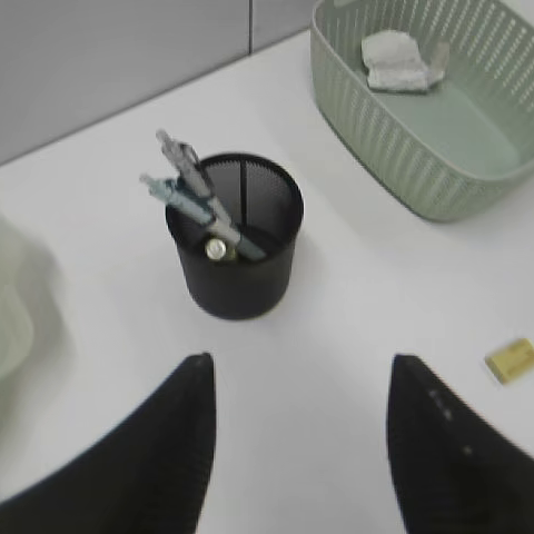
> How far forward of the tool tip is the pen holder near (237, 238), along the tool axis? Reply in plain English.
Measured along the approach axis, the fingertips are short of the pen holder near (237, 238) by 19.3 centimeters.
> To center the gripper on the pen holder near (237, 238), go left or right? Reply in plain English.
Relative to the gripper, the pen holder near (237, 238) is on the left.
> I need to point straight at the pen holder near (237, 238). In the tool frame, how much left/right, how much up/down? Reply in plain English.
In the gripper frame, pointing the fingers straight at the pen holder near (237, 238) calls for a shift of 3.3 centimeters left and 3.5 centimeters down.
